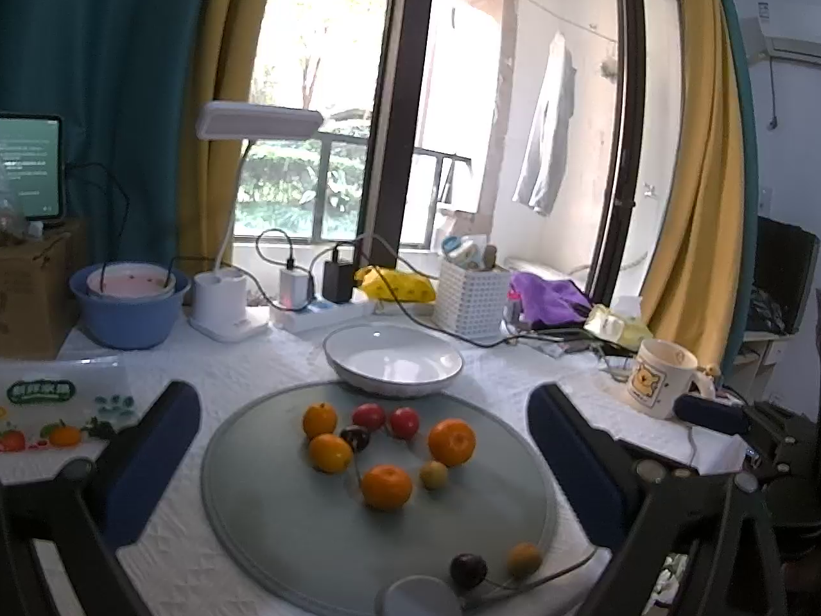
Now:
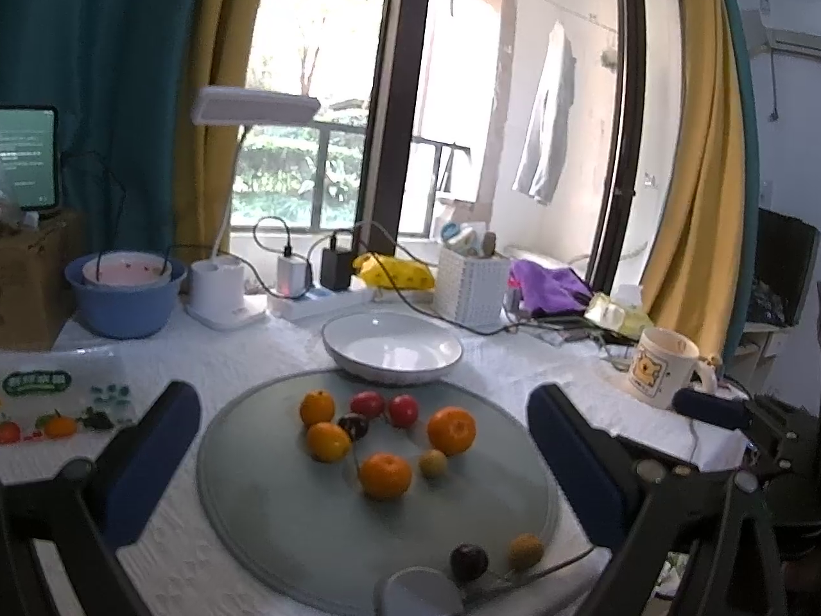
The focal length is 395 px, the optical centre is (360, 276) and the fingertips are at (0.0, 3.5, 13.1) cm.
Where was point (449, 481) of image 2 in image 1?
[449, 491]
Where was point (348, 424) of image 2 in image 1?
[350, 436]
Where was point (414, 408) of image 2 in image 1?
[415, 420]
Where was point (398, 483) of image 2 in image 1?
[399, 494]
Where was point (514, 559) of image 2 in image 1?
[513, 568]
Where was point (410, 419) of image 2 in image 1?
[411, 431]
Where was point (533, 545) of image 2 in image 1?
[531, 554]
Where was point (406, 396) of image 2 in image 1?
[407, 408]
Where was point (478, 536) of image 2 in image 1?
[478, 545]
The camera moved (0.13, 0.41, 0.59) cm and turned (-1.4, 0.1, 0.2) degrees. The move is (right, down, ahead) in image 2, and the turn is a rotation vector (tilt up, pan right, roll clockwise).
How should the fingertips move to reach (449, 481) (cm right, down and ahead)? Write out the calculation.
Same point in image 1: (449, 491)
Lens distortion: too large to triangulate
Estimated depth ≈ 29.4 cm
Right of the camera ≈ 7.6 cm
Down from the camera ≈ 17.3 cm
From the fingertips = (right, down, depth) - fingertips = (7.6, 17.3, 29.4) - (0.0, 3.5, 13.1) = (7.6, 13.8, 16.3) cm
Between the fingers? no
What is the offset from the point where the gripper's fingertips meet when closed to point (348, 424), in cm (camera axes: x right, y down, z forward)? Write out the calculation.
Same point in image 1: (350, 436)
Lens distortion: small
With the camera's turn undone = (350, 436) rotated by (1.4, -0.1, -0.2) degrees = (350, 425)
Shift in x = 350 - 348 = 2 px, too small to triangulate
Estimated depth ≈ 32.9 cm
Right of the camera ≈ -1.0 cm
Down from the camera ≈ 13.0 cm
From the fingertips = (right, down, depth) - fingertips = (-1.0, 13.0, 32.9) - (0.0, 3.5, 13.1) = (-1.0, 9.5, 19.8) cm
Between the fingers? no
